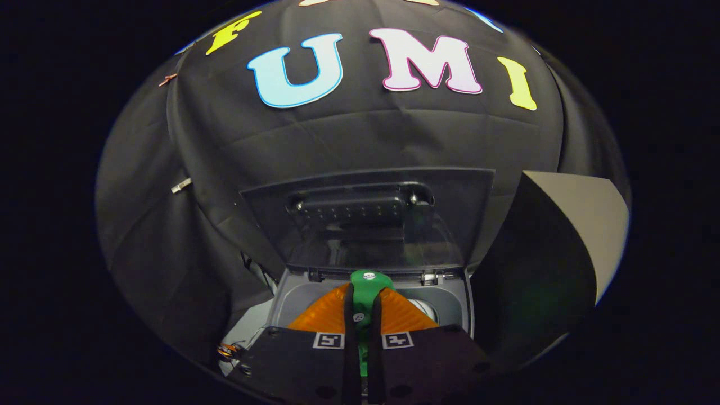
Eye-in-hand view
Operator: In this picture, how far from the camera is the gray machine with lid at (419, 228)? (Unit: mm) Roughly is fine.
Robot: 247 millimeters
